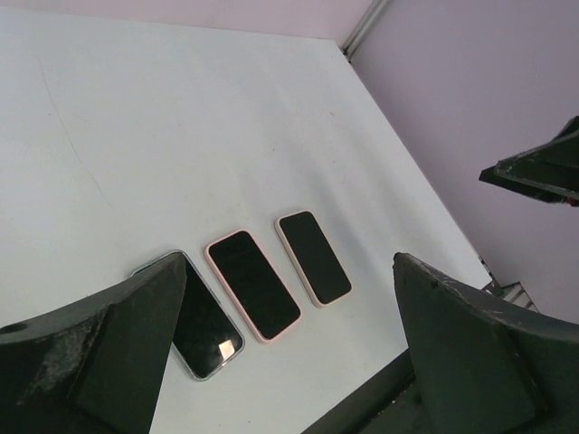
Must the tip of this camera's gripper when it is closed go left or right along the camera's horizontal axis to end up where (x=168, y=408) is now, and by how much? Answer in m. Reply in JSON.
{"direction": "left", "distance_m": 0.129}

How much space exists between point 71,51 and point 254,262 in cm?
41.6

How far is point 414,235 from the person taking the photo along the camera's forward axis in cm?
69.9

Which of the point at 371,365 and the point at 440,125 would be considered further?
the point at 440,125

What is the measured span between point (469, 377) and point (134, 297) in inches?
3.60

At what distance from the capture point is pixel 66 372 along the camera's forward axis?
0.071 meters

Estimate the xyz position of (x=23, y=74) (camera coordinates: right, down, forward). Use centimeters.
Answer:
(-36.0, -19.5, 46.9)

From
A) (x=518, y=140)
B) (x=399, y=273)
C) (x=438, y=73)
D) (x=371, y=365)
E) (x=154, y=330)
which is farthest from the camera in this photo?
(x=438, y=73)

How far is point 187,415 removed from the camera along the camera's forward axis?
37.5cm

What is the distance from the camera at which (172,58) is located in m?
0.612

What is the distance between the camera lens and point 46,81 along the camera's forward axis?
0.480 metres

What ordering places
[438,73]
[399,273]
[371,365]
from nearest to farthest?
1. [399,273]
2. [371,365]
3. [438,73]

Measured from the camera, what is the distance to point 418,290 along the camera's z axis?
0.120 m

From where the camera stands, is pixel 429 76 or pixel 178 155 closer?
pixel 178 155

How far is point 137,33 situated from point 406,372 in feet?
2.325

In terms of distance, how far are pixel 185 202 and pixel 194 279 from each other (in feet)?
0.381

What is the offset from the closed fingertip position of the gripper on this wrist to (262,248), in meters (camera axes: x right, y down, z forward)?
(-0.042, 0.024, 0.370)

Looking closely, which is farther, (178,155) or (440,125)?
(440,125)

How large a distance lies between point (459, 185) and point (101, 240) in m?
0.755

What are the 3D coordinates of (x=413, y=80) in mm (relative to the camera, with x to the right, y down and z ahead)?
(295, -338, 855)

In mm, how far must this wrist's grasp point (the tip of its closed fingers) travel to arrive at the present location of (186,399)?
314

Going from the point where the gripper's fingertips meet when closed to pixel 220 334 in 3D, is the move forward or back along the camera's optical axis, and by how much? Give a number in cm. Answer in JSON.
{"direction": "forward", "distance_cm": 27.4}

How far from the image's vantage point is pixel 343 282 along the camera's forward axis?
54.6 cm

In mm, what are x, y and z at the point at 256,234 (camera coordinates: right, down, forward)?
(-54, 22, 524)

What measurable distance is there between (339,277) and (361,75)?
0.648 meters

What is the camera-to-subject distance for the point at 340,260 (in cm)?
57.8

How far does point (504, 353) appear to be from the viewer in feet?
0.236
